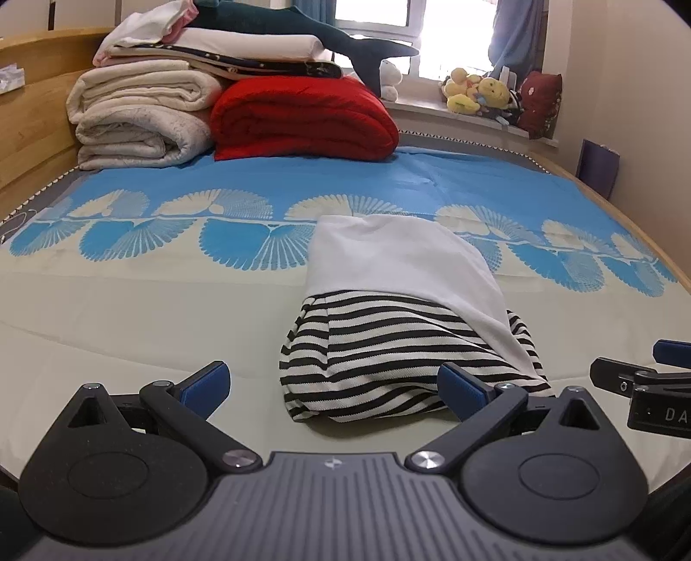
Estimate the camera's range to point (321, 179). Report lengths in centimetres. 83.0 centimetres.
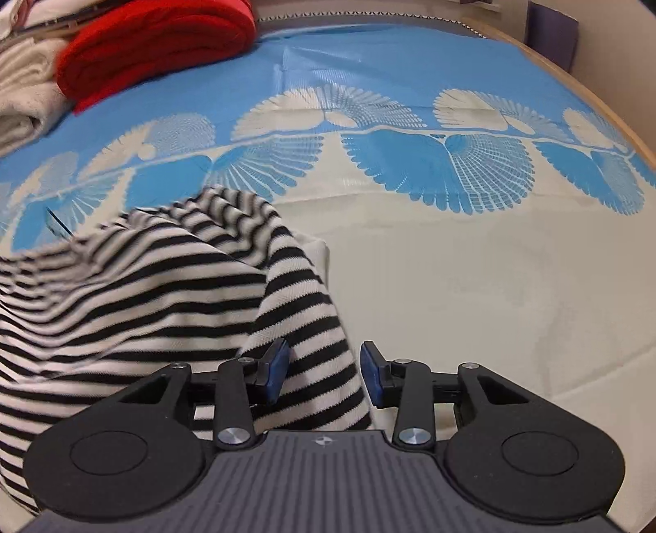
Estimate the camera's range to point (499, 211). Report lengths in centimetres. 27.8 centimetres.
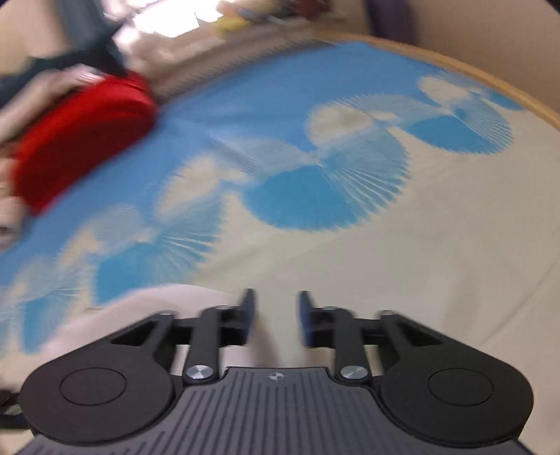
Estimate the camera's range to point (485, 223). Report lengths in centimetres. 23.6 centimetres.
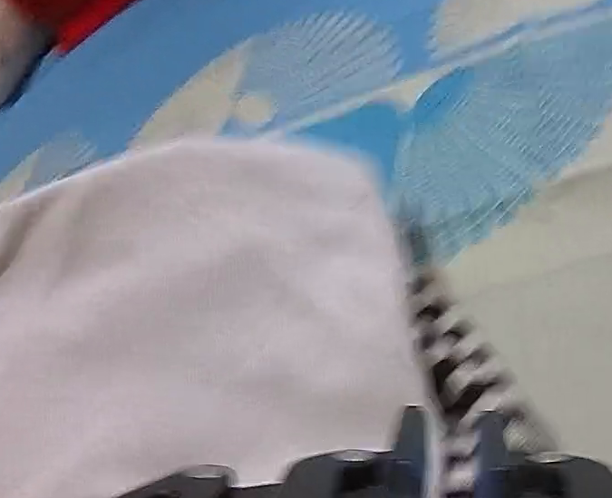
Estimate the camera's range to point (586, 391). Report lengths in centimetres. 23.4 centimetres.
